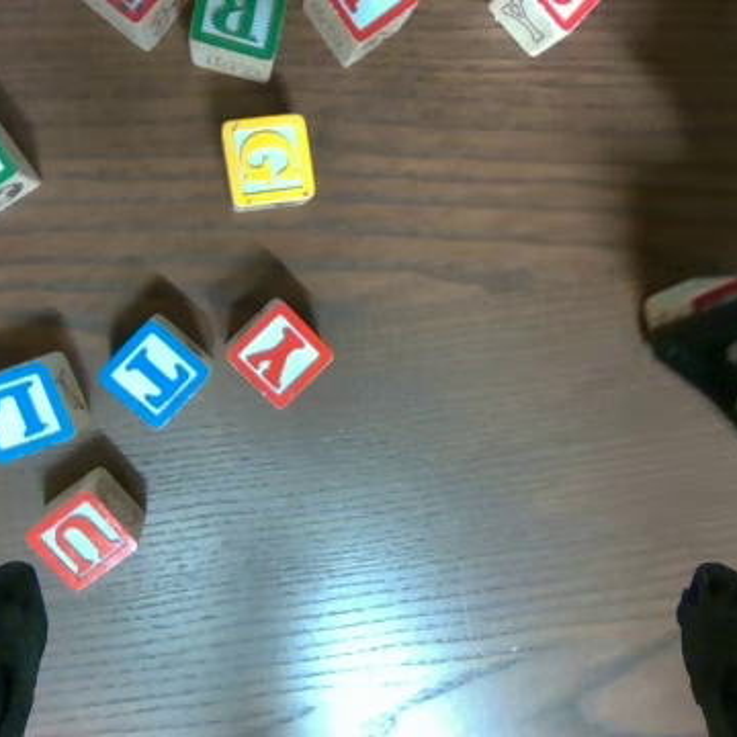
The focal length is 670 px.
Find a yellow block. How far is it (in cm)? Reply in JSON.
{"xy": [267, 150], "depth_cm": 23.9}
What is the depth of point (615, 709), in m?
0.345
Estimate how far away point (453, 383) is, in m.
0.299
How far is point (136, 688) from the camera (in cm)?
29.4
